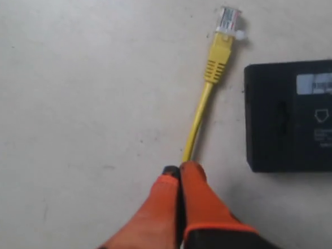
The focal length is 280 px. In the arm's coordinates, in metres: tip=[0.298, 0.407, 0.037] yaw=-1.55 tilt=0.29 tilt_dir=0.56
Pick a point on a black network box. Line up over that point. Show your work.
Black network box: at (302, 124)
Going straight down, the gripper lands at: (189, 163)
Error right in the picture: about 0.055 m
Error up in the picture: about 0.028 m
Picture right, in the arm's axes = (cos(yaw), sin(yaw)) = (cos(-1.55), sin(-1.55)) = (0.021, -1.000)
Picture up, in the arm's axes = (-sin(yaw), cos(yaw)) = (1.000, 0.021)
Move = error right * picture right + error up * picture up = 0.055 * (0.021, -1.000) + 0.028 * (1.000, 0.021) = (0.029, -0.054) m
New position = tip + move = (0.298, 0.407) + (0.029, -0.054) = (0.327, 0.353) m
Length of the move = sqrt(0.029^2 + (-0.054)^2) = 0.061 m
Lined up before the move (within 0.02 m)? 0.061 >= 0.02, so no
